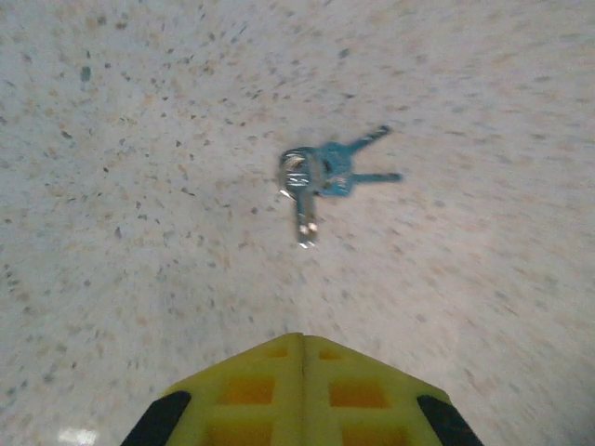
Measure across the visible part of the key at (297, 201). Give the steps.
Actual size ≈ 3.7 cm
Endpoints: (293, 150), (301, 245)
Size in pixels = √((301 − 293)² + (245 − 150)²) = 95 px
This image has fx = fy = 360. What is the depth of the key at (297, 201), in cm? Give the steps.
Distance from the camera = focal length × actual size / size in pixels = 360 × 3.7 / 95 = 14.0 cm
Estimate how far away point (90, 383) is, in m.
0.132
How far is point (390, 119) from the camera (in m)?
0.147
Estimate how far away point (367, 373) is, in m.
0.070
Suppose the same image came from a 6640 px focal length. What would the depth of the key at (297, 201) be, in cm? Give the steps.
Distance from the camera = focal length × actual size / size in pixels = 6640 × 3.7 / 95 = 258.6 cm
